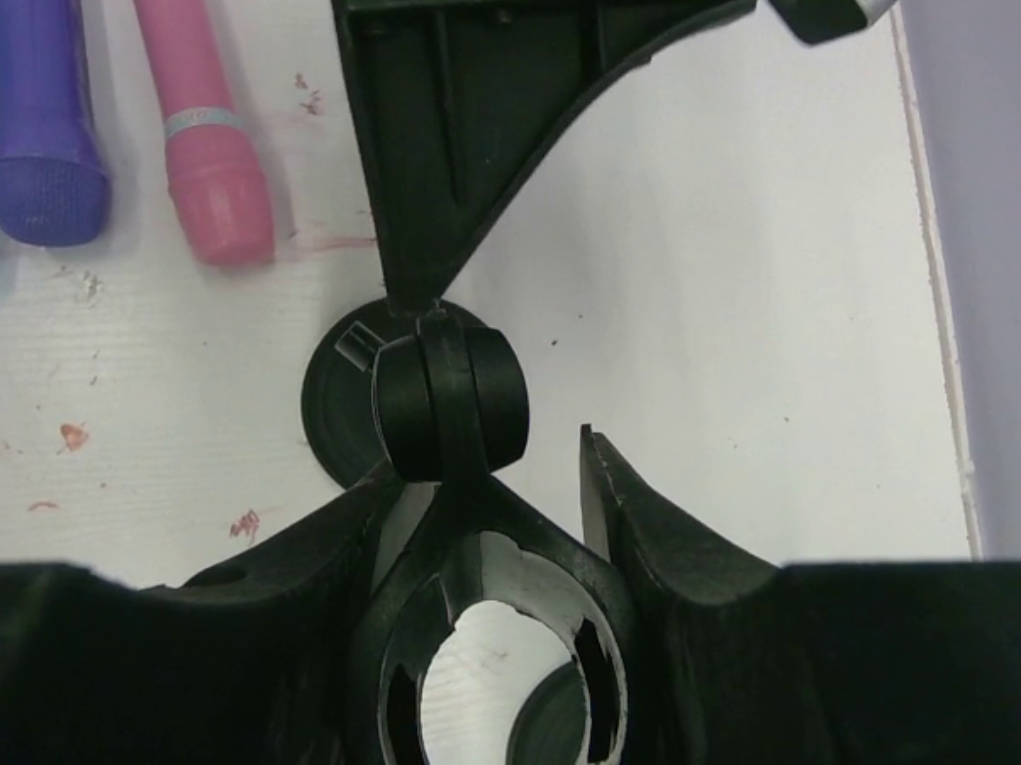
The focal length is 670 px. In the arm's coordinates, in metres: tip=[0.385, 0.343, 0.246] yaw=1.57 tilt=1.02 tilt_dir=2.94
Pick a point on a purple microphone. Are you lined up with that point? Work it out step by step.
Purple microphone: at (46, 175)
Spot straight below the gripper: (398, 447)
Error right in the picture: about -0.160 m
Error up in the picture: about 0.120 m
Picture right, in the arm's axes = (cos(yaw), sin(yaw)) = (cos(1.57), sin(1.57)) = (0.001, 1.000)
Picture up, in the arm's axes = (-sin(yaw), cos(yaw)) = (-1.000, 0.001)
Move = error right * picture right + error up * picture up = -0.160 * (0.001, 1.000) + 0.120 * (-1.000, 0.001) = (-0.120, -0.160) m
Goal = tip + move = (0.385, 0.343) + (-0.120, -0.160) = (0.265, 0.183) m
Distance to move = sqrt((-0.120)^2 + (-0.160)^2) = 0.200 m
Lined up (within 0.02 m)? 0.200 >= 0.02, so no
